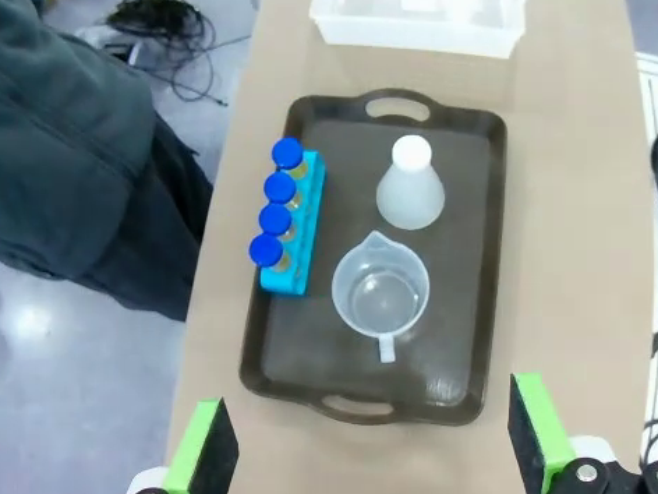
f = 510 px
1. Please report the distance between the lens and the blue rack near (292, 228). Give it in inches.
22.5 inches
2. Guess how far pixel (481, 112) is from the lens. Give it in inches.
24.5 inches
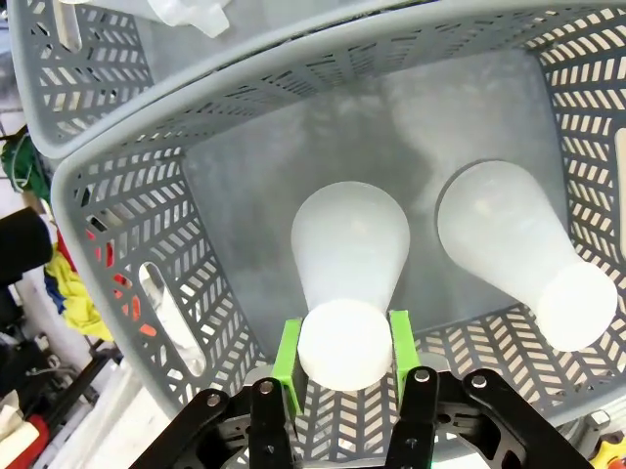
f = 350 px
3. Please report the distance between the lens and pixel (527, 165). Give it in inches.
8.8 inches
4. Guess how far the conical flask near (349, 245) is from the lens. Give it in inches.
7.3 inches
